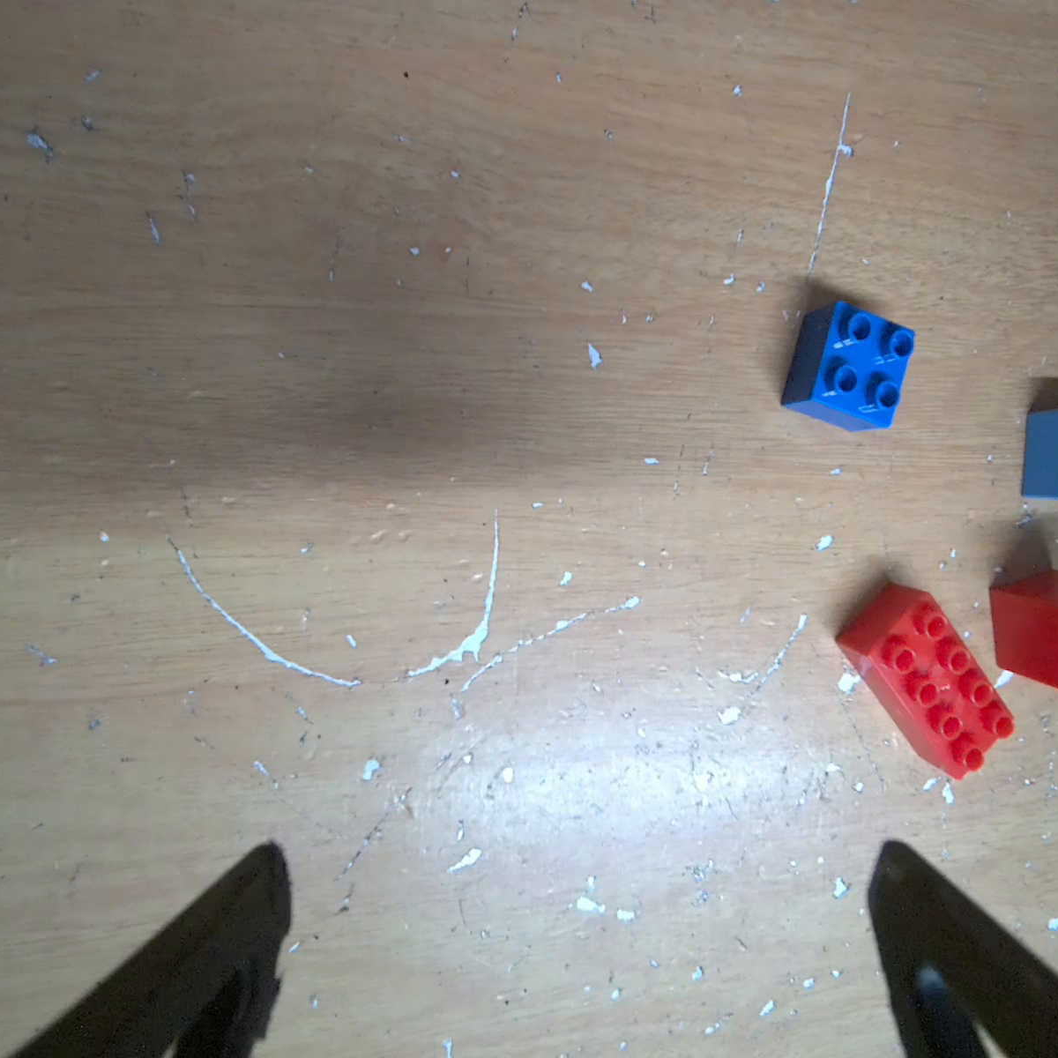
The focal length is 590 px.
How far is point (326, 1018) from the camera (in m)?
0.208
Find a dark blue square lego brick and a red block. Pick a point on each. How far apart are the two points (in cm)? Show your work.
Dark blue square lego brick: at (843, 387), depth ~ 20.0 cm
Red block: at (902, 644), depth ~ 21.3 cm
Gap across the image ~ 8.8 cm
Depth gap = 21.3 - 20.0 = 1.3 cm
Distance = sqrt(gap across the image**2 + depth gap**2) = sqrt(8.8**2 + 1.3**2) = 8.9 cm
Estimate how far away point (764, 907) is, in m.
0.239
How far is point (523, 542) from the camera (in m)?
0.203
